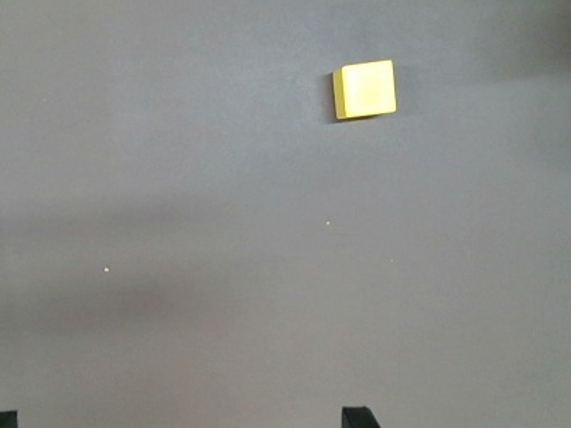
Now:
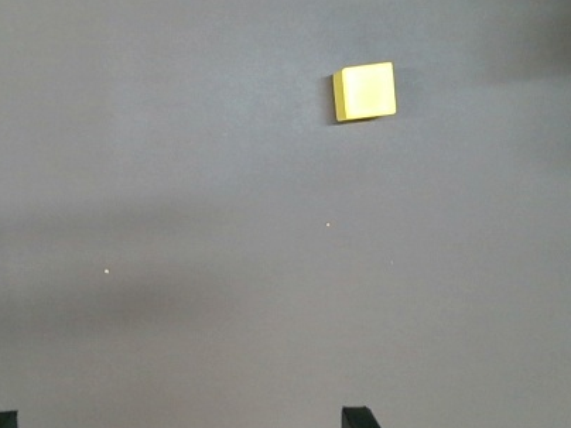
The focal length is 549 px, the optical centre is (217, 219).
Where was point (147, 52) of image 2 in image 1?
[147, 51]
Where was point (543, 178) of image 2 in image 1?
[543, 176]
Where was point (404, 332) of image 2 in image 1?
[405, 331]
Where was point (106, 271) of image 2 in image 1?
[106, 270]
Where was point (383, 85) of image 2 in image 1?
[383, 83]
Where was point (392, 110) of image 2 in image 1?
[392, 108]
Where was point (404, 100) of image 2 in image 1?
[404, 98]
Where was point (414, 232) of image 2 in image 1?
[415, 230]
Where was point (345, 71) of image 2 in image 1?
[345, 69]
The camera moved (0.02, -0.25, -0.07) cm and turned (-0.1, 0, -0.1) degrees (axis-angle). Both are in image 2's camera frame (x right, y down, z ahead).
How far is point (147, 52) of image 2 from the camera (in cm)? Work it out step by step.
Match in image 1: (147, 51)
Lens distortion: small
Corrected for the turn = (147, 51) rotated by (0.1, 0, 0.1) degrees = (147, 50)
Shift in y = 50 − 52 = -2 px, too small to triangulate
Depth ≈ 56.7 cm
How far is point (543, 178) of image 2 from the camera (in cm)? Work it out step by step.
Match in image 1: (543, 176)
Lens distortion: small
Corrected for the turn = (543, 176) rotated by (0.1, 0, 0.1) degrees = (543, 176)
Shift in y = 176 − 178 = -2 px, too small to triangulate
Depth ≈ 58.3 cm
